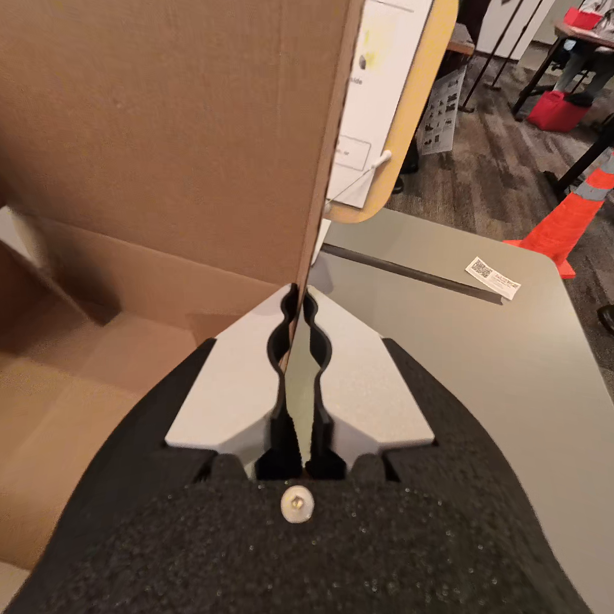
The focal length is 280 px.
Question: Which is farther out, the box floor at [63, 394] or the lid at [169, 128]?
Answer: the box floor

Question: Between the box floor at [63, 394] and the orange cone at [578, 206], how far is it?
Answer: 1932 mm

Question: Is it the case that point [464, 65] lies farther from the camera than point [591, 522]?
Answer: yes

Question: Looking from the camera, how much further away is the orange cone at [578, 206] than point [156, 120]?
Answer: 1171 mm

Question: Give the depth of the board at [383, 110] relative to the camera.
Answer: 290 mm

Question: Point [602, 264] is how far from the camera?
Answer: 1787 mm

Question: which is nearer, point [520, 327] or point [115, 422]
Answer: point [115, 422]

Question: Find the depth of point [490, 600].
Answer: 38 mm

